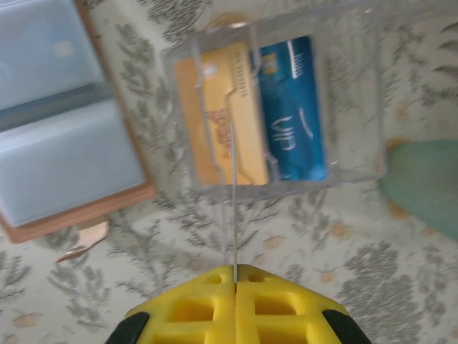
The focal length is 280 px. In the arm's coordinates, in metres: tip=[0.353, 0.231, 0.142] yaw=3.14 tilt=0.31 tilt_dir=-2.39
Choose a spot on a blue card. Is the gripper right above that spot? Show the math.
Blue card: pixel (293, 115)
Where the gripper would land: (193, 183)
Gap right in the picture ~ 0.058 m
Gap up in the picture ~ 0.051 m
Picture right, in the arm's axes = (cos(yaw), sin(yaw)) = (cos(3.14), sin(3.14)) = (-1.000, 0.002)
Picture up, in the arm's axes = (-sin(yaw), cos(yaw)) = (-0.002, -1.000)
Move = gap right * picture right + gap up * picture up = 0.058 * (-1.000, 0.002) + 0.051 * (-0.002, -1.000) = (-0.058, -0.051) m
New position = tip + move = (0.353, 0.231) + (-0.058, -0.051) = (0.295, 0.180) m
Distance to move = sqrt((-0.058)**2 + (-0.051)**2) = 0.077 m
Lined up (within 0.02 m)? 0.077 >= 0.02, so no
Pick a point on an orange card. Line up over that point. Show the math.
Orange card: pixel (215, 129)
Where the gripper would land: (193, 183)
Gap right in the picture ~ 0.014 m
Gap up in the picture ~ 0.042 m
Picture right, in the arm's axes = (cos(yaw), sin(yaw)) = (cos(3.14), sin(3.14)) = (-1.000, 0.002)
Picture up, in the arm's axes = (-sin(yaw), cos(yaw)) = (-0.002, -1.000)
Move = gap right * picture right + gap up * picture up = 0.014 * (-1.000, 0.002) + 0.042 * (-0.002, -1.000) = (-0.014, -0.042) m
New position = tip + move = (0.353, 0.231) + (-0.014, -0.042) = (0.339, 0.189) m
Distance to move = sqrt((-0.014)**2 + (-0.042)**2) = 0.044 m
Lined up before moving (within 0.02 m)? 0.044 >= 0.02, so no
